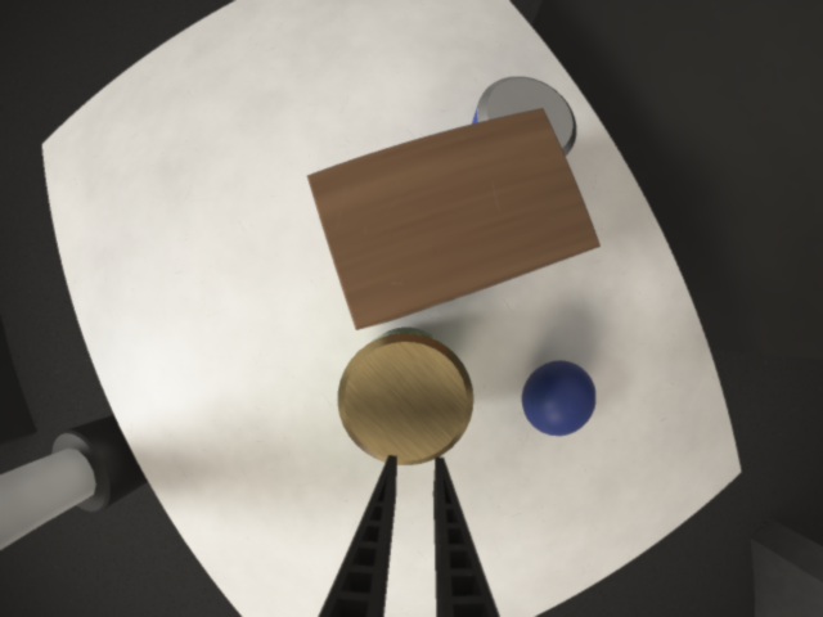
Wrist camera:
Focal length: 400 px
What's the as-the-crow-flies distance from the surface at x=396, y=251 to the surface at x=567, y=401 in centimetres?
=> 19
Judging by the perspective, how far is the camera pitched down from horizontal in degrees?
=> 89
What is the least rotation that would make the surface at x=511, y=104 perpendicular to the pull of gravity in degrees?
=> 0
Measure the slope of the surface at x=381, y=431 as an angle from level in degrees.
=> 0
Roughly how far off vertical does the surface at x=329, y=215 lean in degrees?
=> 90
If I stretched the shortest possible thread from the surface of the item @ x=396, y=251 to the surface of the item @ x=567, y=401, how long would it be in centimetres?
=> 7
